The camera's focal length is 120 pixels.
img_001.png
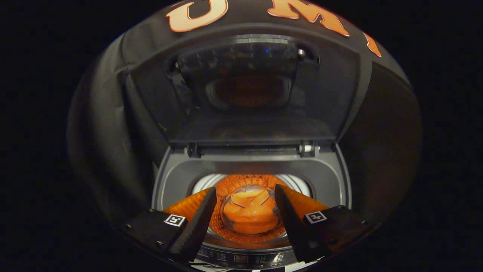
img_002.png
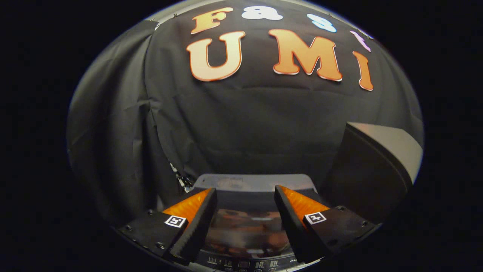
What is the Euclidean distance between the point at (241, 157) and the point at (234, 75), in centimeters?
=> approximately 51.2cm
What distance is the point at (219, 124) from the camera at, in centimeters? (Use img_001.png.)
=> approximately 22.0cm
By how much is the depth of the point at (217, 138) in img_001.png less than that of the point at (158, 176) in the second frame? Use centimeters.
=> 37.7cm
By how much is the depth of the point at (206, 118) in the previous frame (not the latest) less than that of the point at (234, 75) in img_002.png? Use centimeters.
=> 28.8cm
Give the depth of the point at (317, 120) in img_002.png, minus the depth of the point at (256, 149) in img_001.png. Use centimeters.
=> 29.6cm
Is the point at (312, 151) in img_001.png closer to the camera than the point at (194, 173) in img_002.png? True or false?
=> true
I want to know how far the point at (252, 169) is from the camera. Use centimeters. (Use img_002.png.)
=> approximately 74.0cm
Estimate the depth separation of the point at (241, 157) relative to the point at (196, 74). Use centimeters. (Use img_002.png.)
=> approximately 19.1cm
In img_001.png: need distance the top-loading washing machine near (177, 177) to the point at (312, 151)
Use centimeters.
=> approximately 29.3cm
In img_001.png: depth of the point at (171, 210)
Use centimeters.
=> approximately 7.5cm
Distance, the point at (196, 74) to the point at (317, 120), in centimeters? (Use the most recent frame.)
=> approximately 68.8cm
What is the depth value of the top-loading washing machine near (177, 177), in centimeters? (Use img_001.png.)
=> approximately 22.8cm
